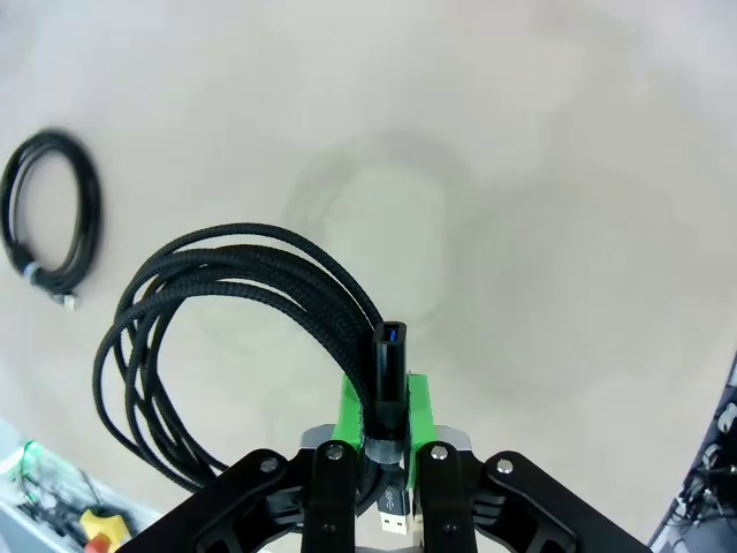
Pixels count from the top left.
(1) I want the one farther from the camera, point (80, 107) or point (593, 524).
Solution: point (80, 107)
(2) Guess how far point (709, 143) is from the lens. Use centimeters. Digits only.
Solution: 20.7
(3) Is it point (600, 137) or point (562, 404) that's farther from the camera?
Solution: point (562, 404)
(4) How far away does point (272, 163) sit from the point where this was shot? Use centimeters. Digits only.
Solution: 26.0
(5) camera to point (676, 327) distance pls
Use centimeters. Digits only.
Solution: 23.6
